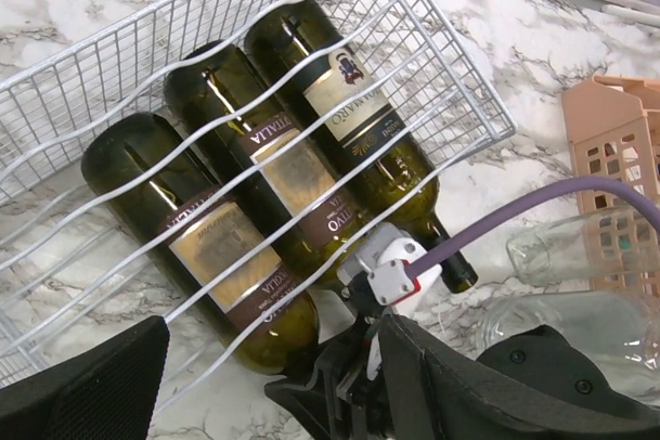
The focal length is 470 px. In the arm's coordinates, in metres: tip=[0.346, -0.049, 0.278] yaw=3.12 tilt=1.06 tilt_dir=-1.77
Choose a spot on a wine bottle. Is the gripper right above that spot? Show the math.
Wine bottle: at (209, 87)
Spot straight below the gripper: (189, 337)
Gap right in the picture ≈ -0.002 m
Gap up in the picture ≈ 0.176 m
Picture right, in the arm's axes = (cos(yaw), sin(yaw)) = (cos(3.12), sin(3.12)) = (-1.000, 0.022)
Picture up, in the arm's axes = (-sin(yaw), cos(yaw)) = (-0.022, -1.000)
Move = gap right · picture right + gap up · picture up = -0.002 · (-1.000, 0.022) + 0.176 · (-0.022, -1.000) = (-0.002, -0.176) m
Goal = tip + move = (0.346, -0.049) + (-0.002, -0.176) = (0.344, -0.225) m
Distance to move = √((-0.002)² + (-0.176)²) = 0.176 m
Lined up (within 0.02 m)? 0.176 ≥ 0.02, so no
